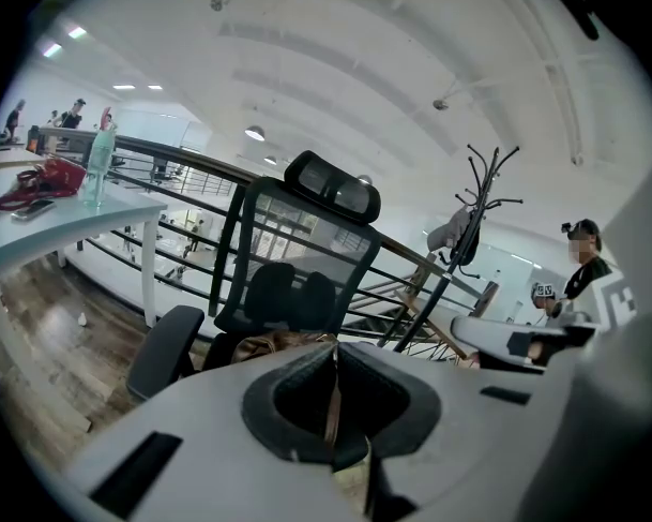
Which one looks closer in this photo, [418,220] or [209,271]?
[209,271]

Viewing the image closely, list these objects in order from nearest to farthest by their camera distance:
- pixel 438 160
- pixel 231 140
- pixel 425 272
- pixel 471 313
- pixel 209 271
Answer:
pixel 209 271 < pixel 425 272 < pixel 471 313 < pixel 438 160 < pixel 231 140

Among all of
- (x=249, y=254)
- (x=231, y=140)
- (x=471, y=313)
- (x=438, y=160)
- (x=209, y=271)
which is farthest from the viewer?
(x=231, y=140)

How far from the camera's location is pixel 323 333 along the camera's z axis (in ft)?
2.002

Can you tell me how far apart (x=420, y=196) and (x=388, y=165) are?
3.772 feet

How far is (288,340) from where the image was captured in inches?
17.17

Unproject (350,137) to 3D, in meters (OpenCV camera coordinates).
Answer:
(0.602, -3.139, 3.476)

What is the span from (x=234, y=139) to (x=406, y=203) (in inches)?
196.02

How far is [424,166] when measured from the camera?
3.298 m

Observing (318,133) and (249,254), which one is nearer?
(249,254)

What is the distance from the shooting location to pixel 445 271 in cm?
66.6

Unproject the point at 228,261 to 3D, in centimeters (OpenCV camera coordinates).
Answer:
(-53.6, 0.0, 81.6)

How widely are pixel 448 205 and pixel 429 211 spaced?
1.975 ft

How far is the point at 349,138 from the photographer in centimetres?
352.5

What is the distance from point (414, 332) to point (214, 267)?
3.716 feet

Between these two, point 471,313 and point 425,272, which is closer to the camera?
point 425,272

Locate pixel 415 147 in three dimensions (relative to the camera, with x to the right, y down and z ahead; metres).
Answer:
(2.025, -2.596, 2.907)

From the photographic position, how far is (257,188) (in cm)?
45.4

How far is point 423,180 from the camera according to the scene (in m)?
3.448

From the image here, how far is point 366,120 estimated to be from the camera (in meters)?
2.812

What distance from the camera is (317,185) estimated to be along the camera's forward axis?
52.3cm

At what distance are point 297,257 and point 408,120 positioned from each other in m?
3.746

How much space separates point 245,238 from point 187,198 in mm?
589
